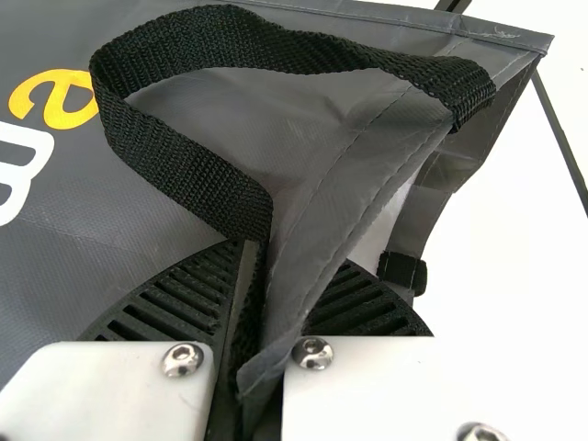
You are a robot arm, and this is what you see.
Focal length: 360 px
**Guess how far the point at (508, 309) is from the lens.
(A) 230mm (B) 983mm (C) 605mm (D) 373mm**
D

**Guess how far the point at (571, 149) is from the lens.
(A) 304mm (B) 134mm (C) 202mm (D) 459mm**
D

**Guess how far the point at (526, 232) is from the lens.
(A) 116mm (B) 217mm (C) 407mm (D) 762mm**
C

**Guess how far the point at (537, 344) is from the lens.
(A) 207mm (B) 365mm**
B

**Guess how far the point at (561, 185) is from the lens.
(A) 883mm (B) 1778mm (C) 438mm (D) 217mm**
C

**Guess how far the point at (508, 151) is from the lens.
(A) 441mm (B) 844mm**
A

